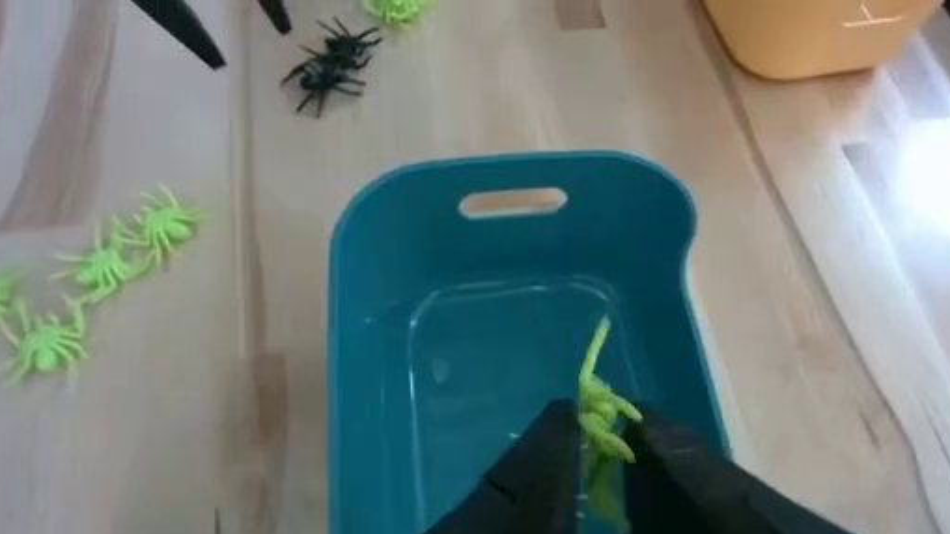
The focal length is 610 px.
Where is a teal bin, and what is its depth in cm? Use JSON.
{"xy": [473, 299], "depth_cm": 21.6}
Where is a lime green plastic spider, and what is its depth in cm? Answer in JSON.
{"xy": [49, 344], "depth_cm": 20.2}
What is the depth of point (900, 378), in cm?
22.4
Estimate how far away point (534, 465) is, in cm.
7.9
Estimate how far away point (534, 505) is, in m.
0.068
